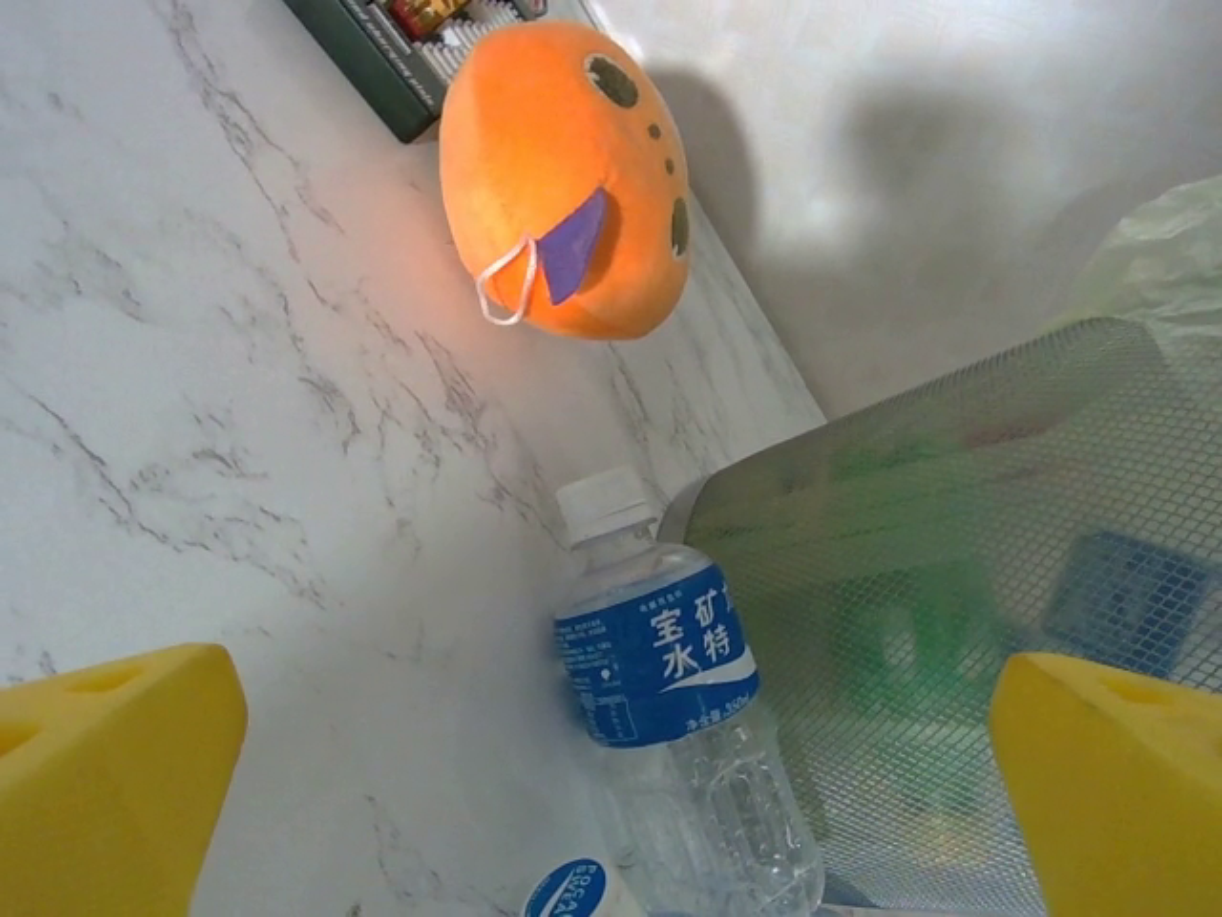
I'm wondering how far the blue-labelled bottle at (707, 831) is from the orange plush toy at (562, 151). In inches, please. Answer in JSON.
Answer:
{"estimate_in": 8.7}
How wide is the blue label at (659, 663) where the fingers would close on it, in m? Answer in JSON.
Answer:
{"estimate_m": 0.059}
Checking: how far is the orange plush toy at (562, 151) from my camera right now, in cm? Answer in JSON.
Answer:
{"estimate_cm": 23.8}
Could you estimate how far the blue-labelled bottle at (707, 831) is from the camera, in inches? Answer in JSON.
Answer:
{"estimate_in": 9.4}
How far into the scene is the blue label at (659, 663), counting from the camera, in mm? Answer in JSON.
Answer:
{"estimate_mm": 236}
